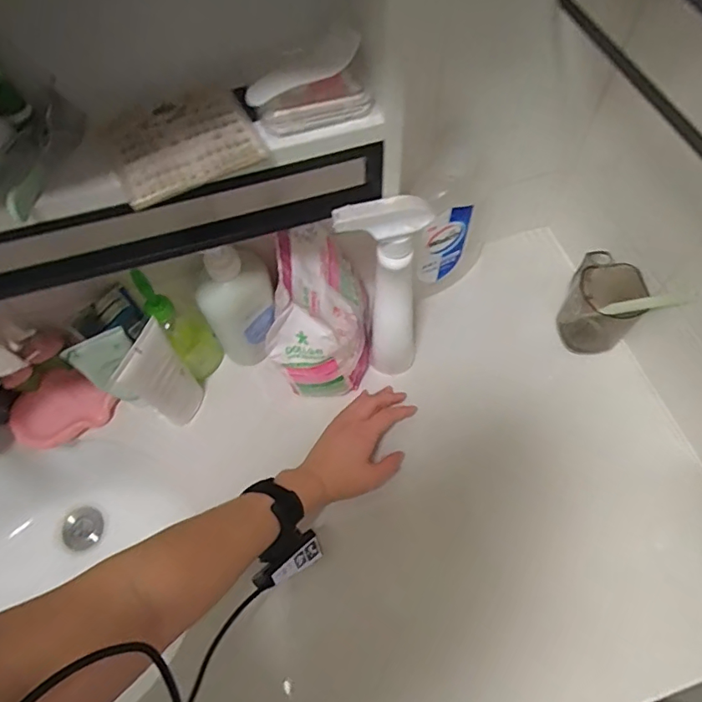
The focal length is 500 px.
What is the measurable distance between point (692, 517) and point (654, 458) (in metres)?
0.070

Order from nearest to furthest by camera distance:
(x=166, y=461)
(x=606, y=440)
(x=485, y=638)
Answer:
(x=485, y=638), (x=606, y=440), (x=166, y=461)

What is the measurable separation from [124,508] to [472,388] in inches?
23.21

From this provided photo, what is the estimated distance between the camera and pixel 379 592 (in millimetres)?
561

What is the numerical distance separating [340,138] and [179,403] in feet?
1.237

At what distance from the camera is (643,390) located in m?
0.625

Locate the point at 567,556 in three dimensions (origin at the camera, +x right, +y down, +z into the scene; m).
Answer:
(0.245, 0.232, 0.566)

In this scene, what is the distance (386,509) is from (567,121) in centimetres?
49.3

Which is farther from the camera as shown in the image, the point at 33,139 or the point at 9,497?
the point at 9,497

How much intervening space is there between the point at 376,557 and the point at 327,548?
5.8cm

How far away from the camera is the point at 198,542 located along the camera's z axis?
0.385m

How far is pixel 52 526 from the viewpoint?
2.476ft

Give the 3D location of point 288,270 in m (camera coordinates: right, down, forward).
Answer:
(-0.062, -0.080, 0.498)

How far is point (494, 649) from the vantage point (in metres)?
0.533

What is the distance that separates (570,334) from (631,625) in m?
0.336

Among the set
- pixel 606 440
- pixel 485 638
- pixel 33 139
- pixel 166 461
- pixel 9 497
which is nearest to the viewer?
pixel 33 139

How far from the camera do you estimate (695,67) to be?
46.9cm

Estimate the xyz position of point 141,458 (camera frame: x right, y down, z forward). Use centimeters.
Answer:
(-33.3, 17.1, 79.7)

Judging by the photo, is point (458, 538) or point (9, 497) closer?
point (458, 538)

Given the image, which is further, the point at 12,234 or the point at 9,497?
the point at 9,497

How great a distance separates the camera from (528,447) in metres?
0.631

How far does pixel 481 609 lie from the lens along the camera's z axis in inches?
21.73

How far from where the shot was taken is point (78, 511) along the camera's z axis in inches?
30.18
